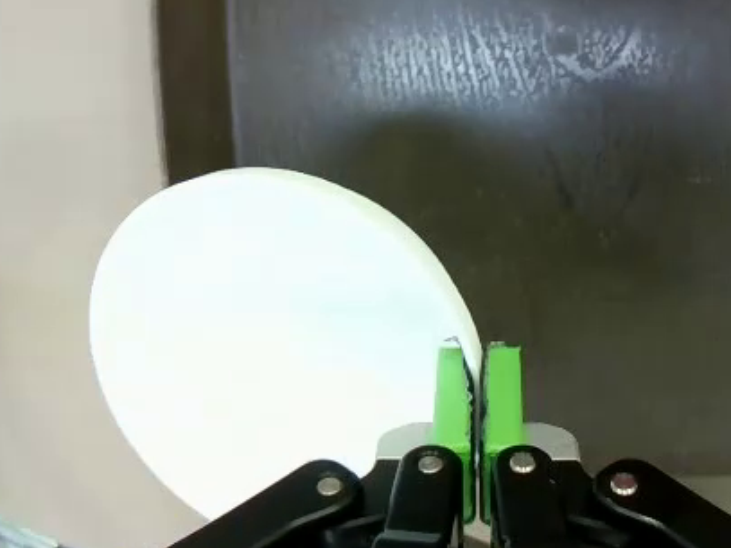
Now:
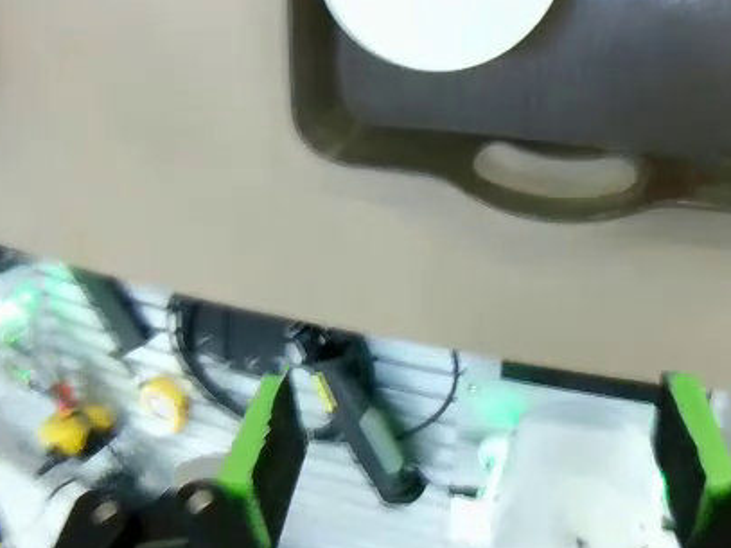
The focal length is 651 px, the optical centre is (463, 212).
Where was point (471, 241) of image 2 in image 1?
out of view
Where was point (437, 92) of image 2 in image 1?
hidden
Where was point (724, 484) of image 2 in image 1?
on the gripper
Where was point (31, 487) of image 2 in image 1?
out of view
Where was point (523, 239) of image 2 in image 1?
out of view
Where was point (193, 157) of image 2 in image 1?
[105, 452]
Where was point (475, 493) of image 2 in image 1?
out of view
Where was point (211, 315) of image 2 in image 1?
hidden
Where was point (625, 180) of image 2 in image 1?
hidden
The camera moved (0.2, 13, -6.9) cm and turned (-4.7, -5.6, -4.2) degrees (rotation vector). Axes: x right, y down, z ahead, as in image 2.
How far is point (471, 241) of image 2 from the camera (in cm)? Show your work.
Match in image 1: out of view, so can't triangulate
Depth by eye ≈ 37.5 cm
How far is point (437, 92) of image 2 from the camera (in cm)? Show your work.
Match in image 1: hidden, so can't triangulate
Depth by eye ≈ 34.4 cm
